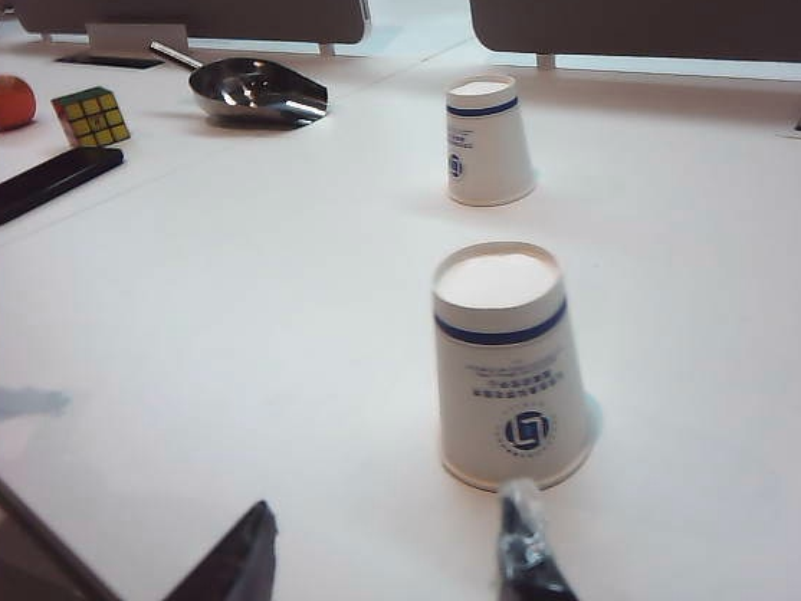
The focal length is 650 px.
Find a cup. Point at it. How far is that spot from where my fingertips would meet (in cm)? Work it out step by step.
Where the fingertips would meet: pixel (388, 508), depth: about 9.6 cm
Cup: pixel (514, 403), depth: about 25.9 cm
Ahead = object depth - fingertip depth = 25.9 - 9.6 = 16.3 cm
Right of the fingertips: about 3.4 cm
Down from the fingertips: about 2.2 cm
Total distance = sqrt(ahead^2 + right^2 + down^2) = sqrt(16.3^2 + 3.4^2 + 2.2^2) = 16.8 cm
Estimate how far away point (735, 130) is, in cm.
58.0
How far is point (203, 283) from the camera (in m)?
0.465
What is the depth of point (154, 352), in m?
0.399
